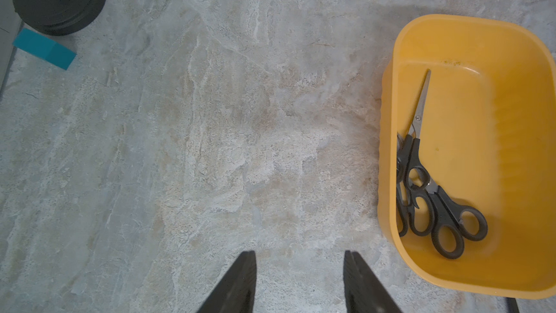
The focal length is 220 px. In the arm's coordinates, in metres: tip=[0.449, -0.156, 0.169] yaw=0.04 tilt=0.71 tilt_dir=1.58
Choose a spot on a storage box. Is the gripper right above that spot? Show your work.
Storage box: pixel (536, 134)
Going straight down, the gripper lands at: (299, 217)
Gap right in the image: about 0.242 m
Gap up in the image: about 0.078 m
Image right, in the arm's axes = (cos(yaw), sin(yaw)) = (cos(0.04), sin(0.04)) = (0.999, 0.040)
Image up, in the arm's axes = (-sin(yaw), cos(yaw)) = (-0.040, 0.999)
Move = gap right * image right + gap up * image up = 0.242 * (0.999, 0.040) + 0.078 * (-0.040, 0.999) = (0.239, 0.088) m
New position = tip + move = (0.449, -0.156) + (0.239, 0.088) = (0.688, -0.068) m
Distance to move = sqrt(0.239^2 + 0.088^2) = 0.255 m
Lined up (within 0.02 m)? 0.255 >= 0.02, so no
